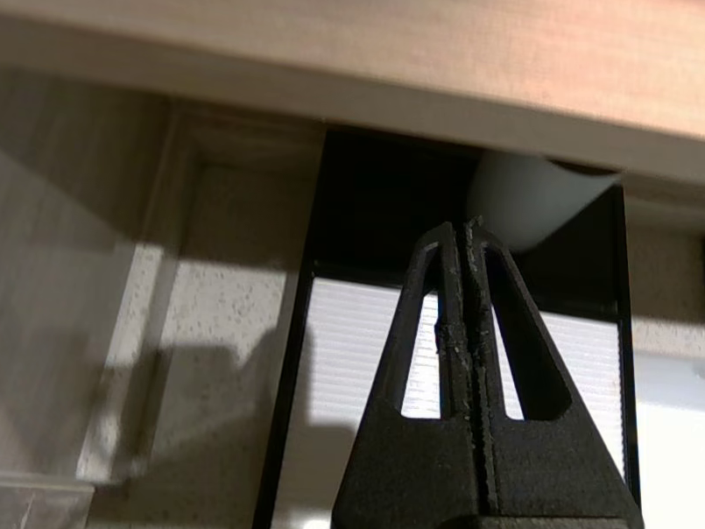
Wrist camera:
Q: Looking at this photo, what's the depth of the point at (181, 402)?
A: Maybe 380 millimetres.
Q: I want the one farther from the camera, the point at (152, 498) or the point at (659, 267).
A: The point at (659, 267) is deeper.
Q: Depth check: which is nearer the camera, the point at (418, 213) or the point at (301, 70)?
A: Going with the point at (301, 70).
Q: How far from the point at (152, 498) is the point at (659, 267)?
A: 419 millimetres
